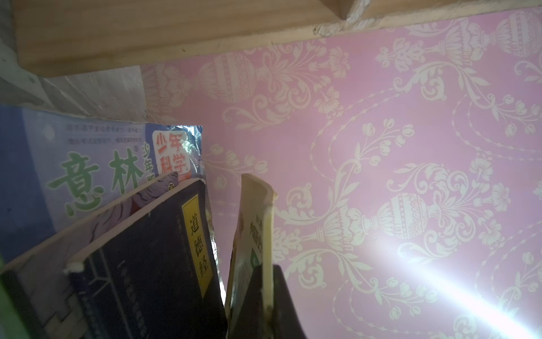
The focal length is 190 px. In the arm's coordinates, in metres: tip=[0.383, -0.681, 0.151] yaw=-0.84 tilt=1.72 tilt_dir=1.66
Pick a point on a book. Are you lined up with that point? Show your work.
Book: at (144, 277)
Where the gripper would land if it went straight down: (106, 310)
Gap right in the image: about -0.012 m, ignoring height (the point only appears right of the landing spot because of the viewpoint)
Gap up in the image: about 0.021 m
Image right, in the arm's axes = (cos(yaw), sin(yaw)) = (cos(-0.84), sin(-0.84)) = (0.667, -0.745)
Image up, in the arm's axes = (-sin(yaw), cos(yaw)) = (0.745, 0.667)
Move = gap right * image right + gap up * image up = -0.012 * (0.667, -0.745) + 0.021 * (0.745, 0.667) = (0.008, 0.023) m
New position = tip + move = (0.383, -0.681) + (0.008, 0.023) = (0.391, -0.658) m
Distance to move = sqrt(0.008^2 + 0.023^2) = 0.024 m
Lined up (within 0.02 m)? 0.024 >= 0.02, so no
